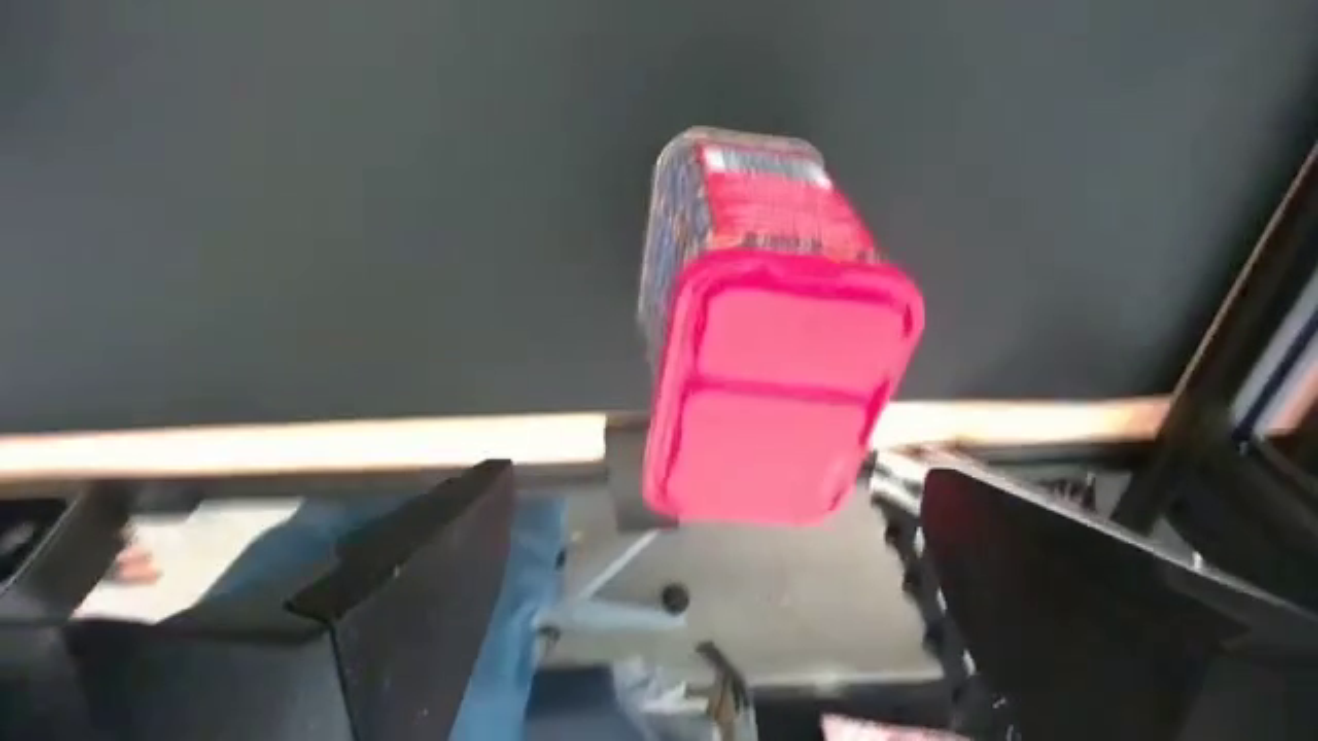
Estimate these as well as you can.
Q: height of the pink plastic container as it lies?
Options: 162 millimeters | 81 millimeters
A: 81 millimeters
